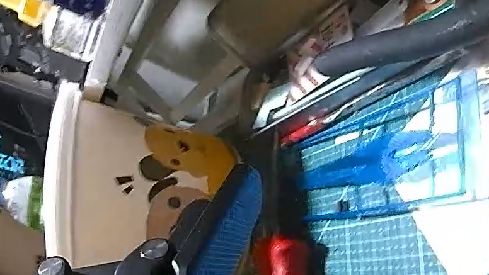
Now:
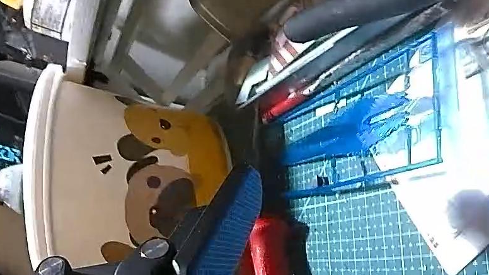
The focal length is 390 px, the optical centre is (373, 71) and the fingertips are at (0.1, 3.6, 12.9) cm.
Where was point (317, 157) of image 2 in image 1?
[338, 183]
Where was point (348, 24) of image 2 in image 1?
[375, 63]
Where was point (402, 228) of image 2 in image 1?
[422, 249]
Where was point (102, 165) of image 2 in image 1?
[124, 185]
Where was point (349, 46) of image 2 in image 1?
[372, 80]
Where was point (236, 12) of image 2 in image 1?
[253, 38]
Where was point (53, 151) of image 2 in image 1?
[75, 170]
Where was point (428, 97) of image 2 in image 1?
[450, 133]
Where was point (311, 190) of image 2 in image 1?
[332, 213]
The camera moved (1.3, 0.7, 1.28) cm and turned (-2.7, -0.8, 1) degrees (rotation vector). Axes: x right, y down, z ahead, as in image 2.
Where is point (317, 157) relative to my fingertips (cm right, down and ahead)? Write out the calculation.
In image 1: (338, 183)
Lens distortion: small
Without the rotation = (338, 183) rotated by (2.7, 0.8, -1) degrees = (346, 164)
Shift in x = 346 − 317 = 29 px
Pixels from centre = 346 − 373 = -27 px
Depth = (focal length × move right − pixels from centre × move ahead) ÷ shift = (390 × 1.3 − (-27) × 1.28) ÷ 29 = (507 − (-34.56)) ÷ 29 = 541.56 ÷ 29 = 18.7 cm
Right of the camera ≈ -2.7 cm
Down from the camera ≈ 4.3 cm
Offset = (right, down, depth) − fingertips = (-2.7, 4.3, 18.7) − (0.1, 3.6, 12.9) = (-2.8, 0.7, 5.8) cm
Is that point where the fingertips would close? no
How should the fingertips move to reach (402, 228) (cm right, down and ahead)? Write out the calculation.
In image 1: (422, 249)
Lens distortion: too large to triangulate
Depth by eye ≈ 14.0 cm
Right of the camera ≈ 1.1 cm
Down from the camera ≈ 6.0 cm
Offset = (right, down, depth) − fingertips = (1.1, 6.0, 14.0) − (0.1, 3.6, 12.9) = (1.0, 2.4, 1.1) cm
Is that point where the fingertips would close? no
